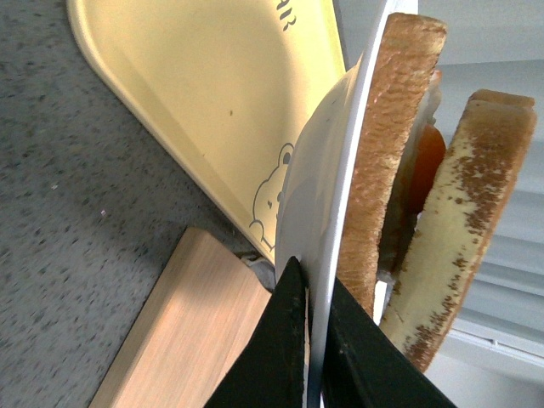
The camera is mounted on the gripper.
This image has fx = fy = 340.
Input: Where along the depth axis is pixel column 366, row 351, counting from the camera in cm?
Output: About 6.5 cm
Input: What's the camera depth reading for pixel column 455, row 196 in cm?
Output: About 9.8 cm
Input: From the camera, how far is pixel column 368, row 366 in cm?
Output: About 6.2 cm
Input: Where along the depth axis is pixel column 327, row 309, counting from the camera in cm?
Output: About 7.6 cm
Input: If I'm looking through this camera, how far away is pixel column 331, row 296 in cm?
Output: About 8.0 cm
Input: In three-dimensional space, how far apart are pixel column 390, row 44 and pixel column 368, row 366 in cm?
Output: About 7.3 cm
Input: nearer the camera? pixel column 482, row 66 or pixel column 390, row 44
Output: Pixel column 390, row 44
